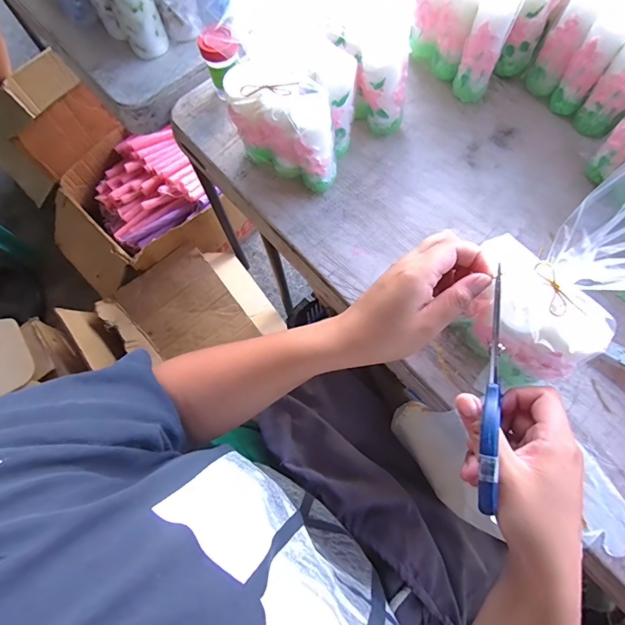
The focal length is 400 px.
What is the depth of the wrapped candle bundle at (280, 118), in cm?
40.8
